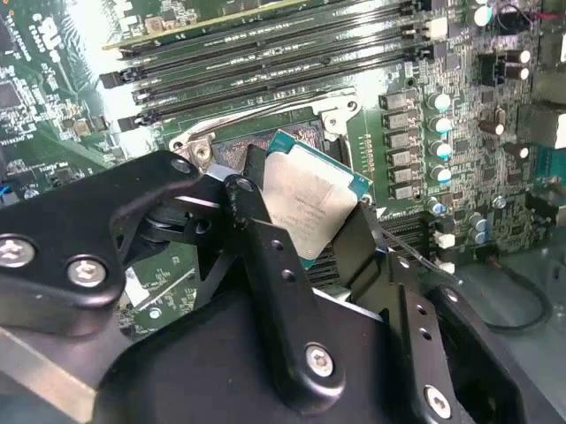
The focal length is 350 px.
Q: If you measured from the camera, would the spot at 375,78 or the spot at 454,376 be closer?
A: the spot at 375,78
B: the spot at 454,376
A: B: the spot at 454,376
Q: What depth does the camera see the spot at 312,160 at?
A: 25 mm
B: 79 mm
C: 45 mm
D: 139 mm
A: D: 139 mm
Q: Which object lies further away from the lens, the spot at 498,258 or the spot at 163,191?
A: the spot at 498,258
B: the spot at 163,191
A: A: the spot at 498,258
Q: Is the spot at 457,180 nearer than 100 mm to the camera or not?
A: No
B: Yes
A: A: No
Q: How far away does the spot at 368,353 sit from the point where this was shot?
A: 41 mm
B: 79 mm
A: B: 79 mm
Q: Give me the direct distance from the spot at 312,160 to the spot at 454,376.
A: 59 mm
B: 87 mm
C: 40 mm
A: B: 87 mm
